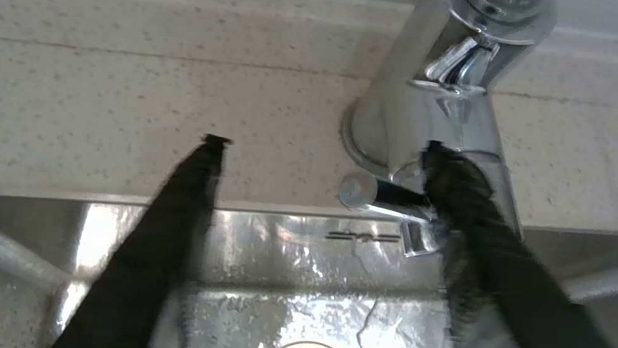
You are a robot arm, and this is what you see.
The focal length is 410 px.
Along the camera's viewing axis, pixel (490,17) is 15 cm out.
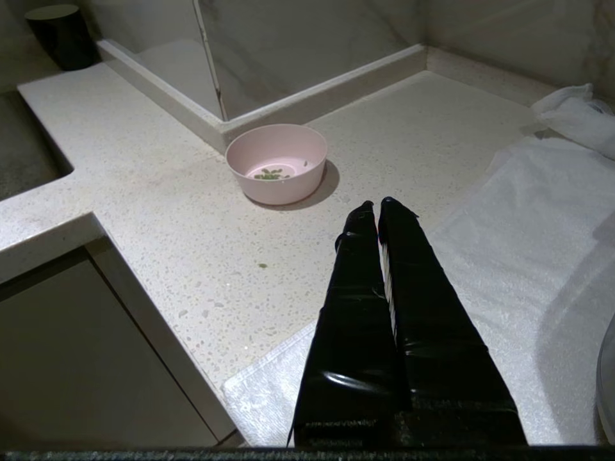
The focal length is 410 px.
Along the camera's viewing axis, pixel (599,301) is 34 cm out.
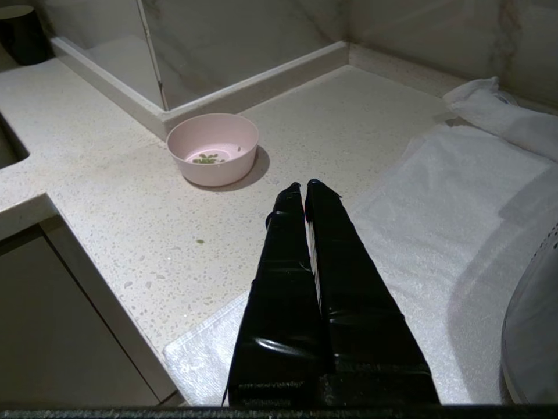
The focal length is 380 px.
Along the camera's viewing axis, pixel (82,77) is 73 cm out.
